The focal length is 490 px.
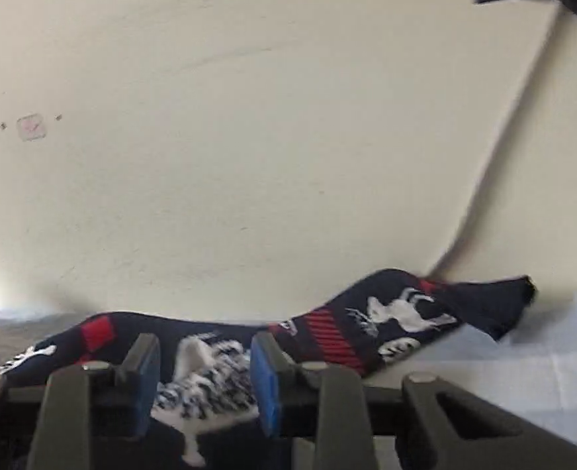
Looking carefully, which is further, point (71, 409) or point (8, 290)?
point (8, 290)

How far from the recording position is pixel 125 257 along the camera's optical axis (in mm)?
464

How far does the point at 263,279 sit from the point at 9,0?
356 millimetres

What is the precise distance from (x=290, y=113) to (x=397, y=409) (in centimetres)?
30.7

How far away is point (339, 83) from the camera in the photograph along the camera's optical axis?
349mm

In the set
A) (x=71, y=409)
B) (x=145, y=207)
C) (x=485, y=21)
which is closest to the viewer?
(x=71, y=409)

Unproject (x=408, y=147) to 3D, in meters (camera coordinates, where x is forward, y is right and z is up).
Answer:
(0.358, 0.091, 0.064)

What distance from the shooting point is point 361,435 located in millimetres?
71

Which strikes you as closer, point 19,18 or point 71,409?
point 71,409

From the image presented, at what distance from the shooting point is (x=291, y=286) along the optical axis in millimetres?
432

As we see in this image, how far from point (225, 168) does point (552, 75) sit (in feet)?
0.882

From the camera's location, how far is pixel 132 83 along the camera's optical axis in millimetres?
383

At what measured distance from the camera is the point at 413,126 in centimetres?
35.0

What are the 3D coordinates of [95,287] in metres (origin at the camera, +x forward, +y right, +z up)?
(0.493, -0.203, -0.056)

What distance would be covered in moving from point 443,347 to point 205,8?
321 millimetres

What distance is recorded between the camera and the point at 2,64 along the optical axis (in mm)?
400

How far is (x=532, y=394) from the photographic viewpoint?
30.5 centimetres
